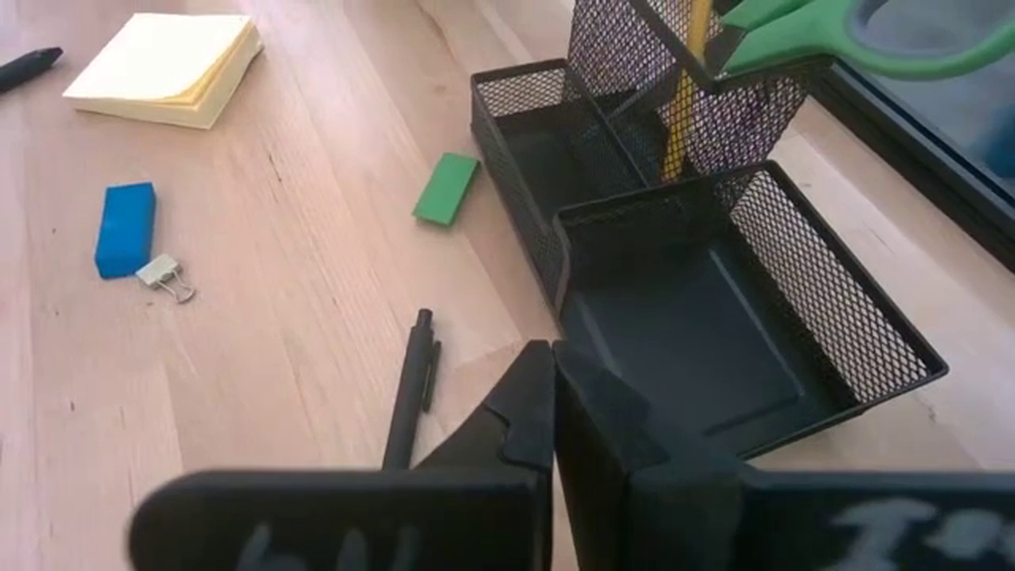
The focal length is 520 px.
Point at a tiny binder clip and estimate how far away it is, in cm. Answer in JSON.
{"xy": [164, 270], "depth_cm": 22.9}
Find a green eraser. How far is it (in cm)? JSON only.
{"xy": [446, 189], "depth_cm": 26.2}
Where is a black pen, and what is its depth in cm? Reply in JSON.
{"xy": [26, 68], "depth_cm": 28.9}
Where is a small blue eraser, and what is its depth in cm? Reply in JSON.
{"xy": [129, 211], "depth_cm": 24.2}
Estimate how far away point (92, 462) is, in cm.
19.2
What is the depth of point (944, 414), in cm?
21.9
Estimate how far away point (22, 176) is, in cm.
25.7
